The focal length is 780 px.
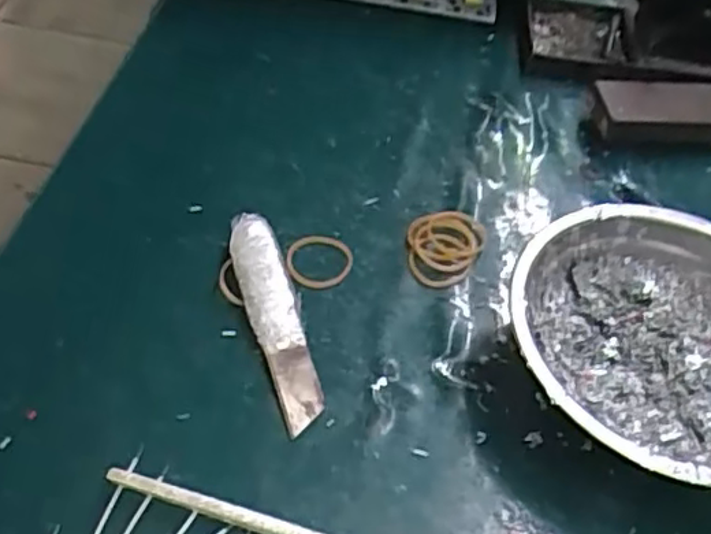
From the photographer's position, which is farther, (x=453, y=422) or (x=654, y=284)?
(x=654, y=284)

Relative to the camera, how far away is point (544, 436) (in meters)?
0.31

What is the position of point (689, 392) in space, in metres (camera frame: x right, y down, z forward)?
(0.135, 0.051, 0.318)

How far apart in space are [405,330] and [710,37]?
249mm

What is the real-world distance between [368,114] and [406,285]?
0.365 feet

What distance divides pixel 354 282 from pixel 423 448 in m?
0.09

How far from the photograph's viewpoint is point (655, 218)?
1.110 feet

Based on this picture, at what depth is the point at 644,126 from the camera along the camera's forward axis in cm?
41.3

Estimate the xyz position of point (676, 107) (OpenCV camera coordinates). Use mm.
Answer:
(169, -84, 411)

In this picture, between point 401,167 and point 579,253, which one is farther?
point 401,167

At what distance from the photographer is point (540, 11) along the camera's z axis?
0.47 meters

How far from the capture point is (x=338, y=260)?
1.189 ft

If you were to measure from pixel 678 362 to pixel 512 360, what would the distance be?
6.9 centimetres

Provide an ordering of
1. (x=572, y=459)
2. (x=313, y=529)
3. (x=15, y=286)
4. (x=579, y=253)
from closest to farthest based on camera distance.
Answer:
(x=313, y=529)
(x=572, y=459)
(x=579, y=253)
(x=15, y=286)

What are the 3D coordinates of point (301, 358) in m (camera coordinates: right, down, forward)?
(-0.022, 0.038, 0.323)

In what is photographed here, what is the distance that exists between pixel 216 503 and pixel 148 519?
25mm

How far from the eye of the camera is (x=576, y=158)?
0.42 metres

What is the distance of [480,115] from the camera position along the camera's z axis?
0.44 meters

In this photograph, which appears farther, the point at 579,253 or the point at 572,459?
the point at 579,253

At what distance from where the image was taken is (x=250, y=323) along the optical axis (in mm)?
329

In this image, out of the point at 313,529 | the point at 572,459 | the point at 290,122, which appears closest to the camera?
the point at 313,529

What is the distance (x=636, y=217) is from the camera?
33.9 centimetres

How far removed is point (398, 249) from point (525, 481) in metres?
0.12
